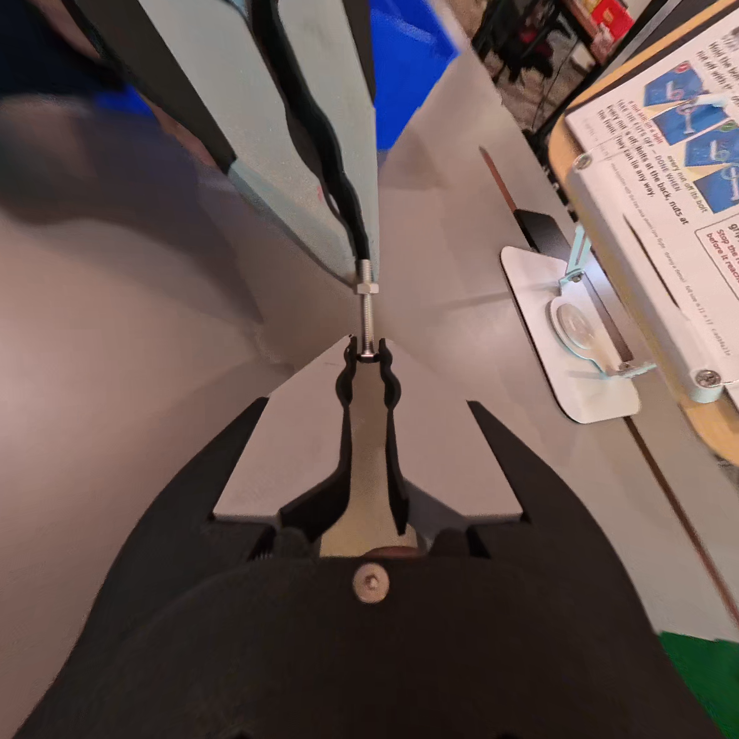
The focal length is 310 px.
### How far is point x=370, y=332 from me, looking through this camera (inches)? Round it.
5 in or so.

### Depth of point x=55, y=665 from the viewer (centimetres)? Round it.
Around 12 cm.

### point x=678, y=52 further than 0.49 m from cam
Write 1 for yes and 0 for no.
0

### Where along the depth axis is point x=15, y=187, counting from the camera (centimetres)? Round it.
I'd say 17 cm.

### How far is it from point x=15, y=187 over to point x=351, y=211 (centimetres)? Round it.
Straight line: 20 cm.

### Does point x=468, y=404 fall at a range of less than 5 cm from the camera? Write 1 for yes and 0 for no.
0

